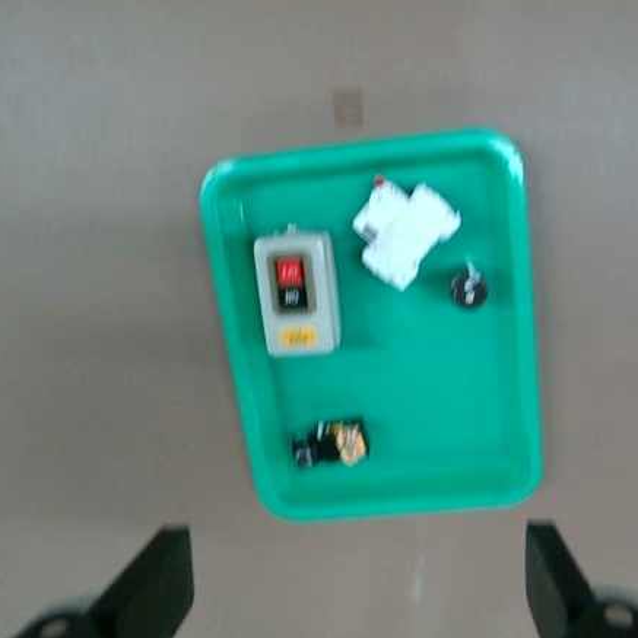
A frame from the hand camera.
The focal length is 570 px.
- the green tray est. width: 259 mm
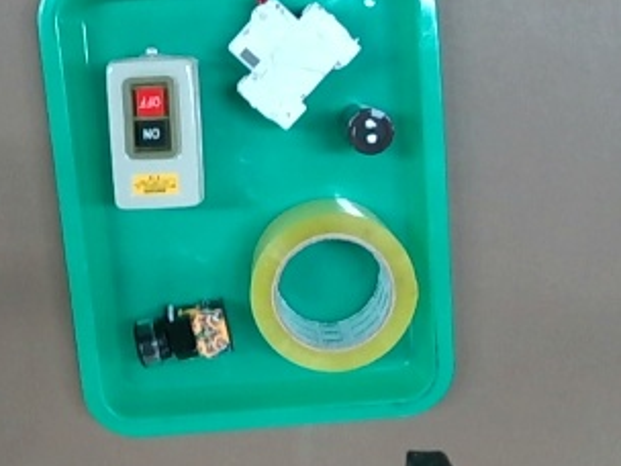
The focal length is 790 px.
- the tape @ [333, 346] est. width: 116 mm
